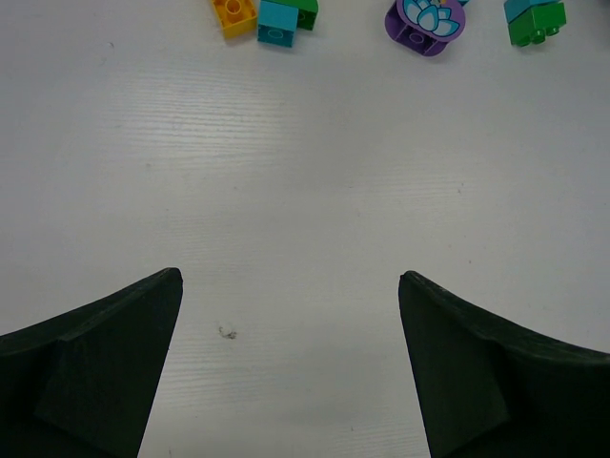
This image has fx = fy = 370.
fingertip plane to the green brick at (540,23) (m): 0.267
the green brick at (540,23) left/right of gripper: right
